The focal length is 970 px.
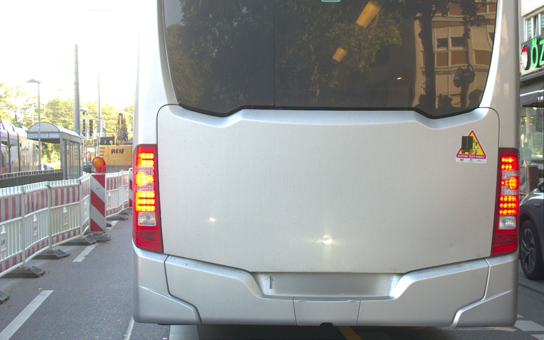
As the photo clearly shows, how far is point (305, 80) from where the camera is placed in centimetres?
609

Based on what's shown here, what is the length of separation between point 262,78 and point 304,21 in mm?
446

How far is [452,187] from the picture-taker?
20.0ft

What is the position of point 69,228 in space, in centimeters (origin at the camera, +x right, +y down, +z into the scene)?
(-312, 95, 1511)

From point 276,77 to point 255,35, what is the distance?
293 millimetres

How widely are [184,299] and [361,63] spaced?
1844mm

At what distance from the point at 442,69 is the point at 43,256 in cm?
853

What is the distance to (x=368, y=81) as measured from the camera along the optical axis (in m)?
6.06

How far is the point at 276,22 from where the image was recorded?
608 cm

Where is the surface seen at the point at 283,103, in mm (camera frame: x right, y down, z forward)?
(81, -393, 6078)

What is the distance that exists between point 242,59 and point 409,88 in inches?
41.7

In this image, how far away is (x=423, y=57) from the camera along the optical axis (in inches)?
240

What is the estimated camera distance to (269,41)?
6.04 m

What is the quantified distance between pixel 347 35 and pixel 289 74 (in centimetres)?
44

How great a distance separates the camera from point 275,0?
607 centimetres

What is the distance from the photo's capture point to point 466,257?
6098mm

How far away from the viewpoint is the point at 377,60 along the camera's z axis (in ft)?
20.0

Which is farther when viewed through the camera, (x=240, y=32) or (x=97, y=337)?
(x=97, y=337)

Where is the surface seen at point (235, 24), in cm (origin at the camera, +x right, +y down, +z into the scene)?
(-22, -88, 610)

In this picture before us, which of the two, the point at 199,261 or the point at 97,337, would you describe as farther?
the point at 97,337

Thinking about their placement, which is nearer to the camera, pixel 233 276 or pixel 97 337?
pixel 233 276
